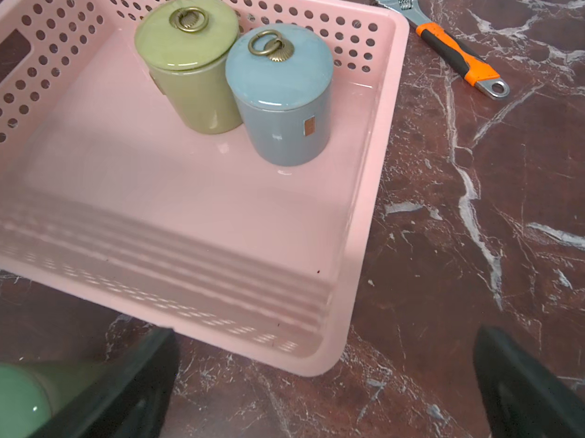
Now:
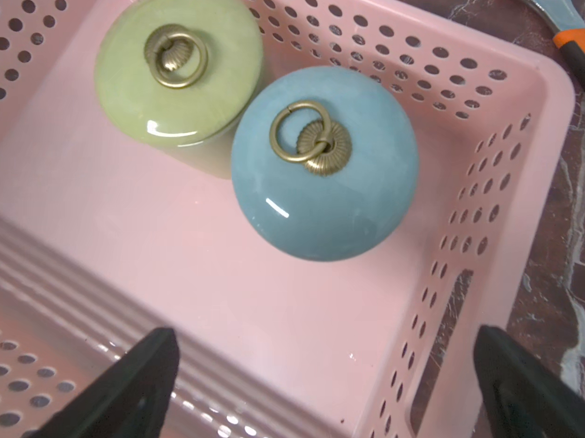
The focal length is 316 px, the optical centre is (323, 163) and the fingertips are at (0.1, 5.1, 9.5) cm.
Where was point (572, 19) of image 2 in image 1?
[423, 19]
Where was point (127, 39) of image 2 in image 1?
[157, 18]
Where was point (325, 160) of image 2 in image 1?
[280, 53]
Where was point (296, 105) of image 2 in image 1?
[261, 33]
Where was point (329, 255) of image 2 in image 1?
[290, 102]
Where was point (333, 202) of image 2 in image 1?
[287, 72]
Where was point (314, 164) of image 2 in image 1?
[274, 57]
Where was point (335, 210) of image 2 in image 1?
[288, 75]
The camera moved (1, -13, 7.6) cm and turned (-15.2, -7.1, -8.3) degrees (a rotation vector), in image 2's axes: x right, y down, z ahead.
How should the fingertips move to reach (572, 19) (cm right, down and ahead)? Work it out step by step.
Same point in image 1: (423, 19)
Lens distortion: small, but non-square pixels can throw off triangulation
Depth by eye ≈ 22.6 cm
Right of the camera ≈ 17.8 cm
Down from the camera ≈ -9.6 cm
From the fingertips = (right, down, depth) - fingertips = (17.8, -9.6, 22.6) - (0.1, 5.1, 9.5) = (17.7, -14.7, 13.1) cm
Between the fingers? no
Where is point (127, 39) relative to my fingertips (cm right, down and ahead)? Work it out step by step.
Same point in image 1: (157, 18)
Lens distortion: small
With the camera's turn undone = (157, 18) rotated by (15.2, 7.1, 8.3) degrees = (210, -112)
Parallax in y = -112 - 39 = -151 px
Pixels from centre = -112 - 163 = -275 px
Depth = (focal length * move down - pixels from centre * move ahead) / parallax = (316 * (-13) - (-275) * 7.6) / (-151) = (-4108 - (-2090)) / (-151) = -2018 / (-151) = 13.4 cm
Right of the camera ≈ -8.3 cm
Down from the camera ≈ -4.9 cm
From the fingertips = (right, down, depth) - fingertips = (-8.3, -4.9, 13.4) - (0.1, 5.1, 9.5) = (-8.4, -10.0, 3.9) cm
Between the fingers? no
